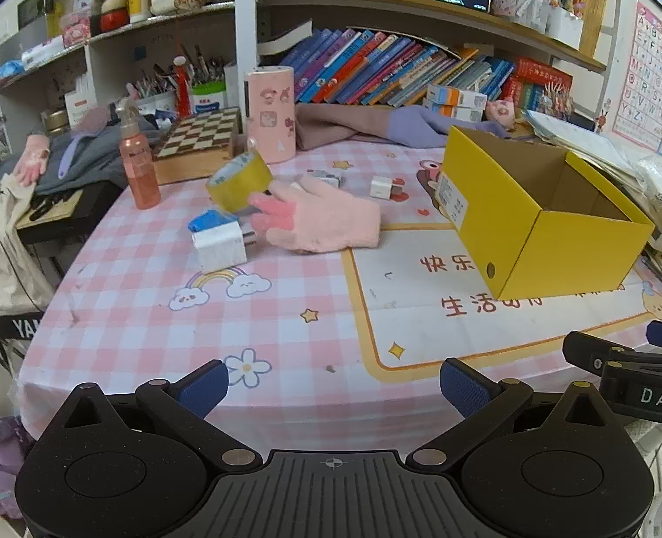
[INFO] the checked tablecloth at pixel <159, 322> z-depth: 28 cm
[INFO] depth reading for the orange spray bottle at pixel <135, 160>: 37 cm
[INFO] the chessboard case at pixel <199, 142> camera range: 49 cm
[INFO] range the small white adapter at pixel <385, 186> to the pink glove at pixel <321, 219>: 13 cm
